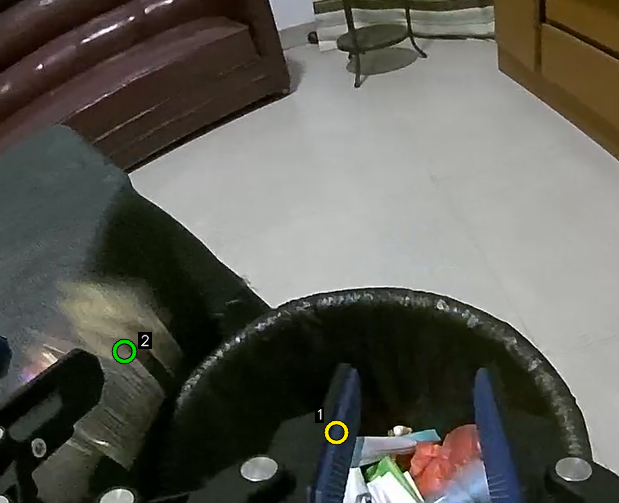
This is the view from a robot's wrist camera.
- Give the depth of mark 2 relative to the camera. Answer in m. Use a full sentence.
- The scene depth at mark 2 is 0.243m.
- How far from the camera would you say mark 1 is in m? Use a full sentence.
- The photo places mark 1 at a depth of 0.088m.
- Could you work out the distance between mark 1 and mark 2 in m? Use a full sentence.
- The distance of mark 1 from mark 2 is about 0.189m.
